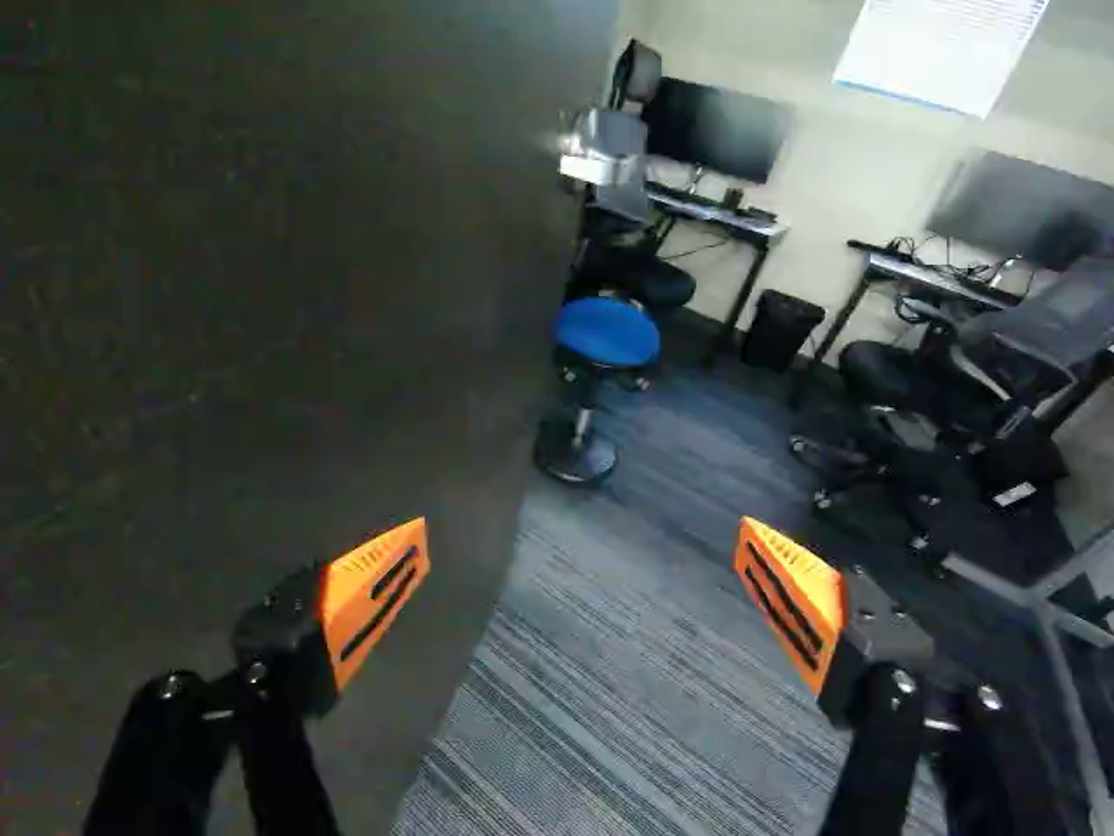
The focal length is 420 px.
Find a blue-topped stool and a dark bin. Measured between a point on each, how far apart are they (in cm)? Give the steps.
Blue-topped stool: at (608, 330), depth ≈ 120.2 cm
Dark bin: at (782, 326), depth ≈ 242.5 cm
Offset in the image plane ≈ 116.9 cm
Depth offset = 242.5 - 120.2 = 122.3 cm
Total distance = sqrt(offset in the image plane^2 + depth offset^2) = sqrt(116.9^2 + 122.3^2) = 169.2 cm
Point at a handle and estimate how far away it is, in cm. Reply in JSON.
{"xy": [597, 166], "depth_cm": 42.1}
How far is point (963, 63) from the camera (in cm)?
175.4
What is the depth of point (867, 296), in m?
2.305
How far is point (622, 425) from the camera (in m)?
1.796
